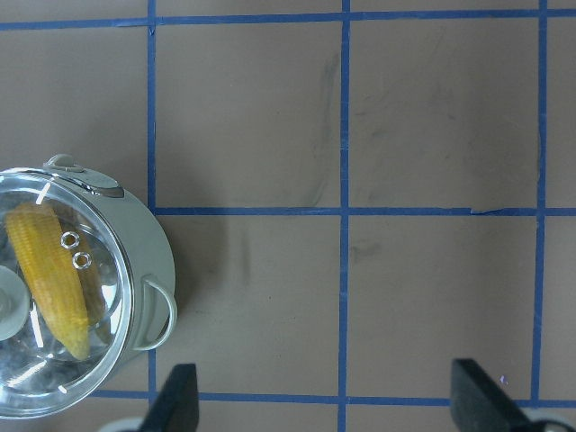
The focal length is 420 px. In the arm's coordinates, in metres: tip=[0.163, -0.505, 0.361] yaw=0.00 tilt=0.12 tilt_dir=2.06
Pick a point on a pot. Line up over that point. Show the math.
Pot: at (86, 263)
Going straight down, the gripper lands at: (317, 266)
Gap right in the picture ≈ -0.262 m
Gap up in the picture ≈ 0.013 m
Picture right, in the arm's axes = (cos(yaw), sin(yaw)) = (cos(0.00), sin(0.00)) = (1.000, 0.000)
Picture up, in the arm's axes = (-sin(yaw), cos(yaw)) = (0.000, 1.000)
Move = gap right · picture right + gap up · picture up = -0.262 · (1.000, 0.000) + 0.013 · (0.000, 1.000) = (-0.262, 0.013) m
Target = tip + move = (0.163, -0.505) + (-0.262, 0.013) = (-0.099, -0.492) m
Distance to move = √((-0.262)² + 0.013²) = 0.262 m
Lined up already (within 0.02 m)? 0.262 ≥ 0.02, so no
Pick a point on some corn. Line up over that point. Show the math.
Corn: at (32, 225)
Going straight down, the gripper lands at: (317, 266)
Gap right in the picture ≈ -0.305 m
Gap up in the picture ≈ 0.057 m
Picture right, in the arm's axes = (cos(yaw), sin(yaw)) = (cos(0.00), sin(0.00)) = (1.000, 0.000)
Picture up, in the arm's axes = (-sin(yaw), cos(yaw)) = (0.000, 1.000)
Move = gap right · picture right + gap up · picture up = -0.305 · (1.000, 0.000) + 0.057 · (0.000, 1.000) = (-0.305, 0.057) m
Target = tip + move = (0.163, -0.505) + (-0.305, 0.057) = (-0.142, -0.448) m
Distance to move = √((-0.305)² + 0.057²) = 0.310 m
Lined up already (within 0.02 m)? 0.310 ≥ 0.02, so no
